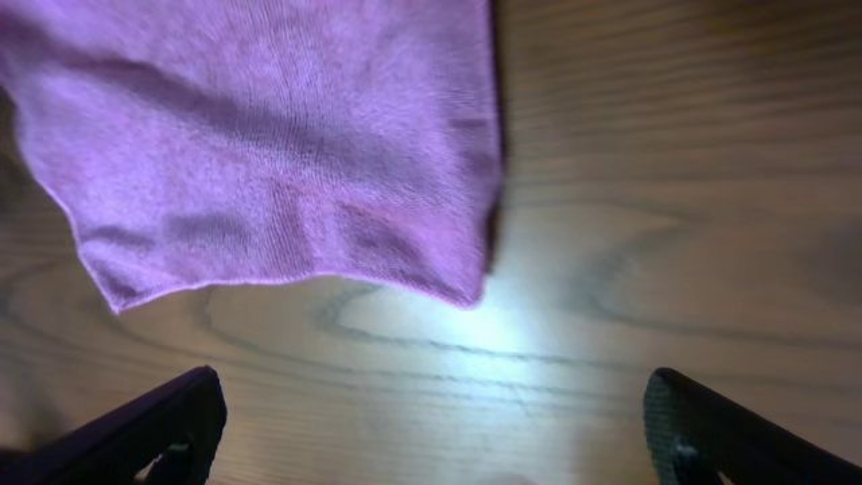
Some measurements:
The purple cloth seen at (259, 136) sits 157 mm from the gripper's fingertips.
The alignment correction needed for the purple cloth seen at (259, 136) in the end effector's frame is 79 mm to the left and 31 mm up.
